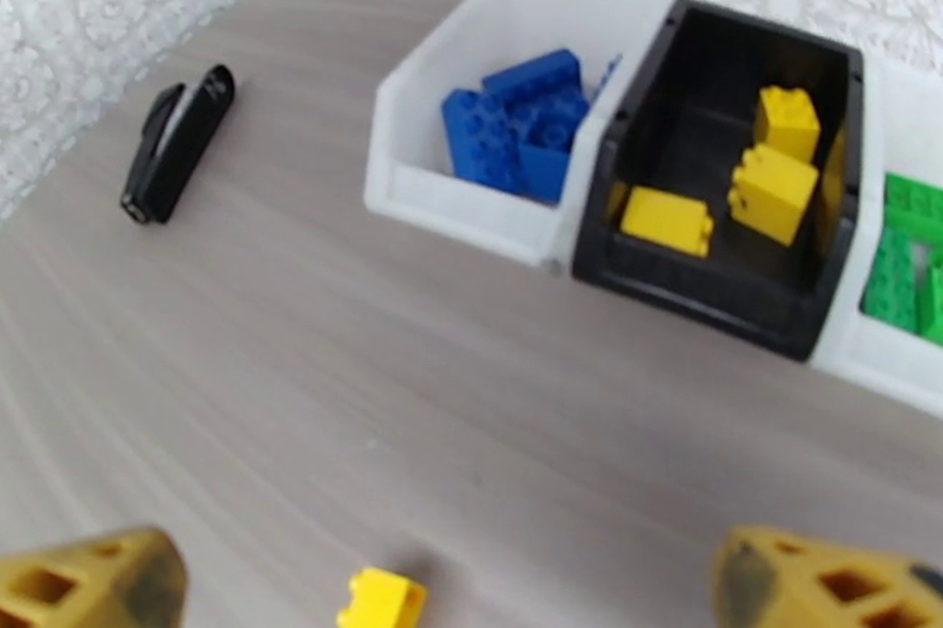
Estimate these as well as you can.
left/right shift for the blocky yellow brick at x=772, y=190 (centimeters; count right as positive): 16.1
required lateral move for the yellow lego at x=380, y=618: left
lateral move to align with the black bin at x=679, y=132 (centimeters; count right as positive): 13.8
vertical aim offset for the yellow lego at x=380, y=618, gripper frame (centimeters; positive means up): -12.5
distance camera to the black bin at x=679, y=132 (centimeters): 35.2
